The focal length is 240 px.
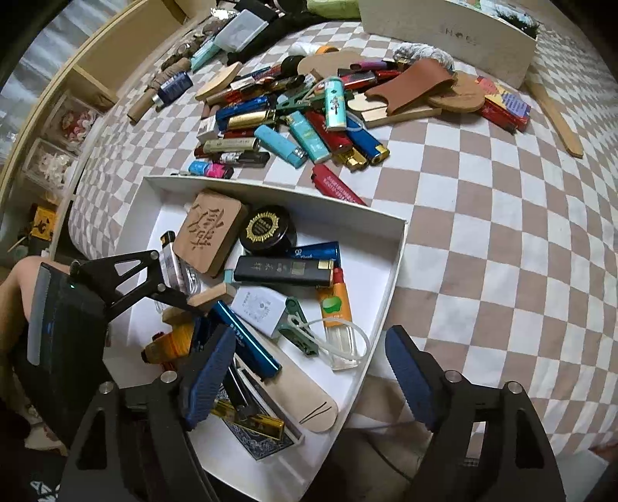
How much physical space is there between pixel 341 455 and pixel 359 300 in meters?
0.144

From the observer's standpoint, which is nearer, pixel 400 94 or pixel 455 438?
pixel 455 438

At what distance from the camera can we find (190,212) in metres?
0.219

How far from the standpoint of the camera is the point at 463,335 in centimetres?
15.7

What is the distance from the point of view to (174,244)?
8.54 inches

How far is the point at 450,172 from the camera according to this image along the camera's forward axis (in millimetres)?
191

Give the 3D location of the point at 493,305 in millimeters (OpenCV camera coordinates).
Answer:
(152, 33, 155)

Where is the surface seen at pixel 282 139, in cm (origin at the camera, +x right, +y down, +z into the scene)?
(-3.2, -14.1, 23.9)

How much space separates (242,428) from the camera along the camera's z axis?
177 millimetres

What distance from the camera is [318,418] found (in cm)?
16.6

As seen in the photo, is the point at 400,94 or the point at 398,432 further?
the point at 400,94

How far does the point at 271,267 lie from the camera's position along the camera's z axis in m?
0.183

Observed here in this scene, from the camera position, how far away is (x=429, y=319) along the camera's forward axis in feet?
0.557

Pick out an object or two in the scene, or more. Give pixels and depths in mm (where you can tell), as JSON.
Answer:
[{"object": "checkered cloth", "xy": [502, 232], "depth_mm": 165}, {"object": "pale wooden box", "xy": [448, 39]}]

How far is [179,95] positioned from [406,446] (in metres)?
0.671

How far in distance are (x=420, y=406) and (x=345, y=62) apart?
13.92 inches

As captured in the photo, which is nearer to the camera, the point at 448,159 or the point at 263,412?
the point at 263,412

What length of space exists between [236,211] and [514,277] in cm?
25.7
